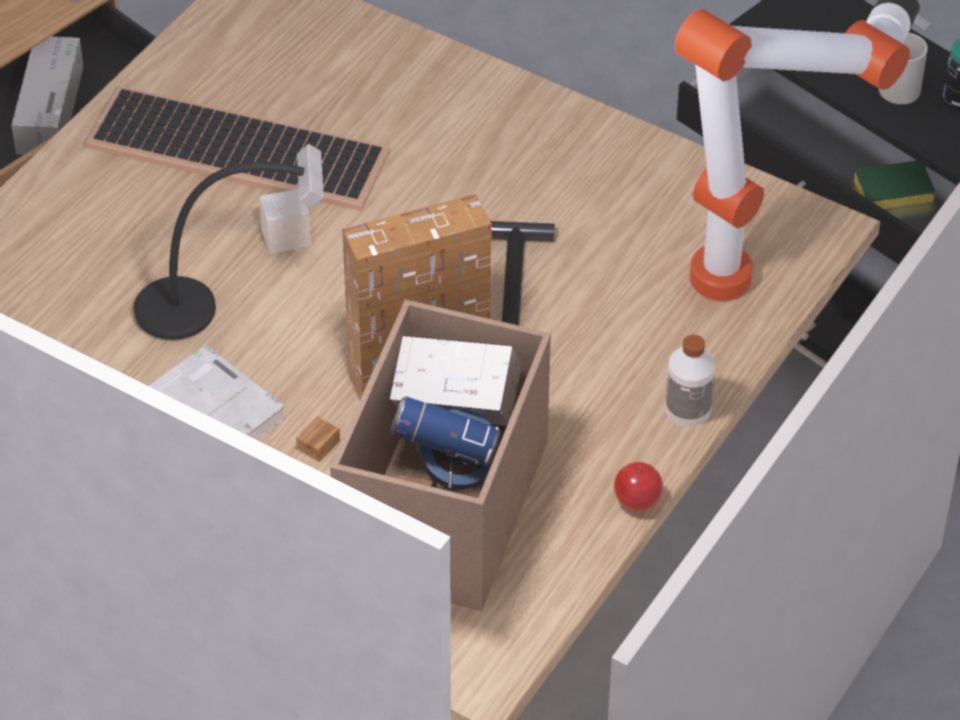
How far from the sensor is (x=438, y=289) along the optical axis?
3.89 meters

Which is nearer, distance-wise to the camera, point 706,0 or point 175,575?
point 175,575

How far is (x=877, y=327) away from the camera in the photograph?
373.4 centimetres

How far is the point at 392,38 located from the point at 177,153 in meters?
0.41

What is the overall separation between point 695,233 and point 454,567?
2.487 feet

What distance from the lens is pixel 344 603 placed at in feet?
11.02

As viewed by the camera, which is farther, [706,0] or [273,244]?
[706,0]

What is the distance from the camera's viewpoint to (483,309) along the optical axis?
12.958ft

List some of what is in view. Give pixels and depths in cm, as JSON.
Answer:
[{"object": "can", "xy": [445, 431], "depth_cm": 371.4}]

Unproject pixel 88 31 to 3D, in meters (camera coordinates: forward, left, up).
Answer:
(4.993, 0.670, 0.562)

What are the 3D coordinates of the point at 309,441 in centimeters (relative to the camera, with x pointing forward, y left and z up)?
(393.0, 23.0, -11.0)

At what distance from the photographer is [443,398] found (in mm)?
3782

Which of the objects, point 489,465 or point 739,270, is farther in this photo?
point 739,270

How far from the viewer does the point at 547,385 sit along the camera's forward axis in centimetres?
386.5

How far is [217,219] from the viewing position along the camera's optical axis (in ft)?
13.93

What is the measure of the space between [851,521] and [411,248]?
0.75 m

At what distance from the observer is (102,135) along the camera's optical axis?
433.6 cm

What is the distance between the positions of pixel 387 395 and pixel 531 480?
0.777 ft
